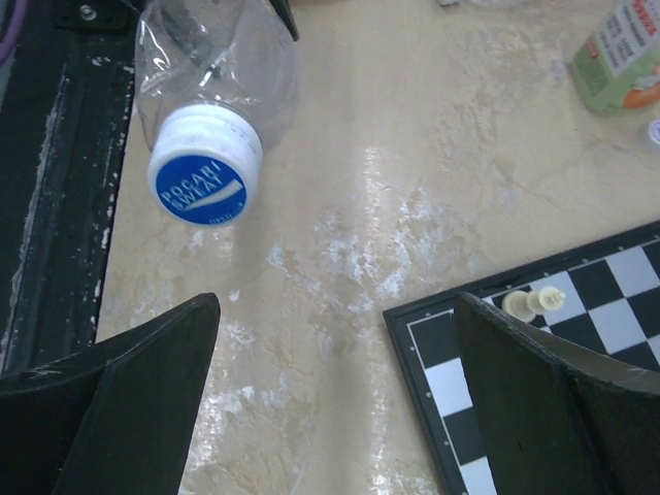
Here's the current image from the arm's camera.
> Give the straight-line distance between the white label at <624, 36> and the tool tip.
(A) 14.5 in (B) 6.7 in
(A) 14.5 in
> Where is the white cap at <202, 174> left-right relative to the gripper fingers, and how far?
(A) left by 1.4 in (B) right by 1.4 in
(A) left by 1.4 in
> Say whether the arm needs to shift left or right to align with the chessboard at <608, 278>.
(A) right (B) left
(A) right
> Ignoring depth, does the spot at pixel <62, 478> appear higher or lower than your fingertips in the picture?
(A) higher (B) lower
(B) lower
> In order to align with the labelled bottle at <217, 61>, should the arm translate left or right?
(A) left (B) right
(A) left
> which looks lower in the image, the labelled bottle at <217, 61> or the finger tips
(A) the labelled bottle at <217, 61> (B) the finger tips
(B) the finger tips
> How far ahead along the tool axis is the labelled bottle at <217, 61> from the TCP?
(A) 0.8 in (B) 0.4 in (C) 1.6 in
(C) 1.6 in
